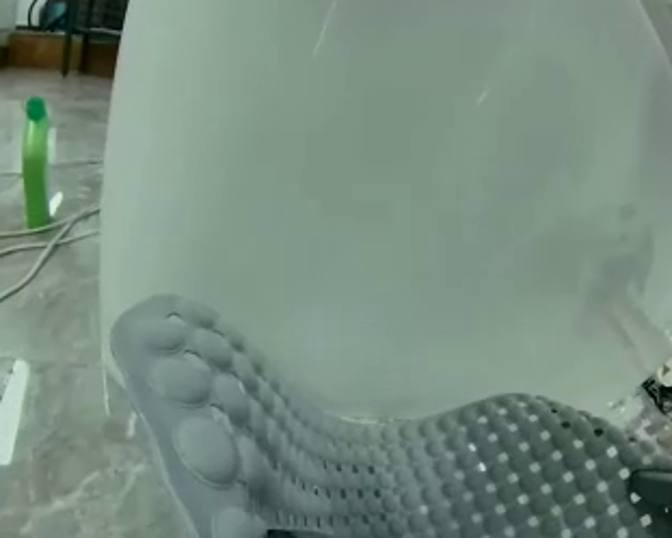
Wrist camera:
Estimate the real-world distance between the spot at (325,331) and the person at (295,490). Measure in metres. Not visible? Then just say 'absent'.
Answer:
absent
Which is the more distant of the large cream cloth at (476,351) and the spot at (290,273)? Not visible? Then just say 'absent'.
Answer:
absent
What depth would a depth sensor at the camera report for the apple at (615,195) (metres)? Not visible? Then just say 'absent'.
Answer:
absent
